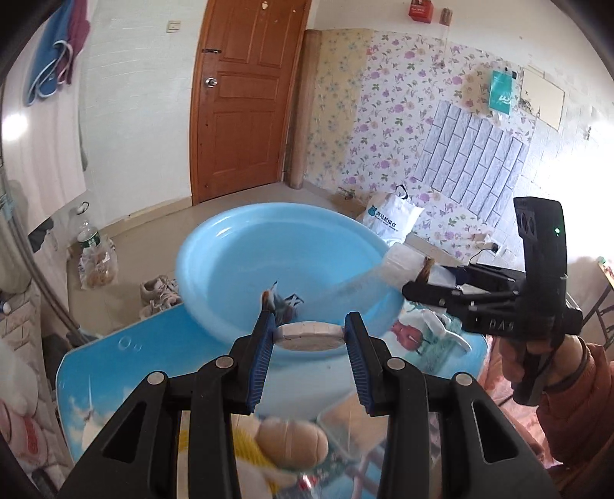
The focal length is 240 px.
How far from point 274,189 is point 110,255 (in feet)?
4.633

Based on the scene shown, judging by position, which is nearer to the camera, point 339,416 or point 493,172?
point 339,416

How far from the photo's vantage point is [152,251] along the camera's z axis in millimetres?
1115

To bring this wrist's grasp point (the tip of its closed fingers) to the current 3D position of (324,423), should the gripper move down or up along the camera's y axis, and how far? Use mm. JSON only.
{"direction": "down", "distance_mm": 126}

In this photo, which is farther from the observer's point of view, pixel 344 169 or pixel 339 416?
pixel 344 169

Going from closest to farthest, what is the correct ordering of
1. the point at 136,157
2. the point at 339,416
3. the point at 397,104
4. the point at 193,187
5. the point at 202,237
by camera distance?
1. the point at 339,416
2. the point at 202,237
3. the point at 136,157
4. the point at 397,104
5. the point at 193,187

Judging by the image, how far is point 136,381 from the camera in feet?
0.603

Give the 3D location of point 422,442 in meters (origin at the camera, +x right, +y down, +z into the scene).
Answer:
(0.028, 0.046, 0.040)

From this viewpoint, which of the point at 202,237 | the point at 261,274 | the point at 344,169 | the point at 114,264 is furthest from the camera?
the point at 344,169

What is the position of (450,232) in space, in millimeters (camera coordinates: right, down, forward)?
(954, -163, 1377)

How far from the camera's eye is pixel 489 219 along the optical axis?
1156mm

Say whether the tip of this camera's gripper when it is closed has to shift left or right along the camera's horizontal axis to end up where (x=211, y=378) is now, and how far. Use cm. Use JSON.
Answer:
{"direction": "left", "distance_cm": 3.1}

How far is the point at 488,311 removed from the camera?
12.2 cm

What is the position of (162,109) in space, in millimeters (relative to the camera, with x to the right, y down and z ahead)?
(-859, -869, 986)

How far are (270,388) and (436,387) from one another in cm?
20.0

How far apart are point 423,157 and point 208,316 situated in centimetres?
156.1

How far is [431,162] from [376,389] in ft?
5.180

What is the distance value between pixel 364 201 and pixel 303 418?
5.598 feet

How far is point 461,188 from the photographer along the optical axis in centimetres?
121.3

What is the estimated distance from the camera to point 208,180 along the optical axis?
5.061 ft

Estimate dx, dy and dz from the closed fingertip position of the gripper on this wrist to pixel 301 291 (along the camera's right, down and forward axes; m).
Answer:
(-0.010, 0.013, 0.198)

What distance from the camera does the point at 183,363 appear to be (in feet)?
0.723

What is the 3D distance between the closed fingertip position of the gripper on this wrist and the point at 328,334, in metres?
0.026

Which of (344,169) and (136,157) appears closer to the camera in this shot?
(136,157)

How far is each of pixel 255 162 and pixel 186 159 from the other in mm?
607

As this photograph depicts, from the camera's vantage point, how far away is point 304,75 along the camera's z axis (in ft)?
4.880

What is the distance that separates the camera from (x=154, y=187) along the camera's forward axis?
1.247 m
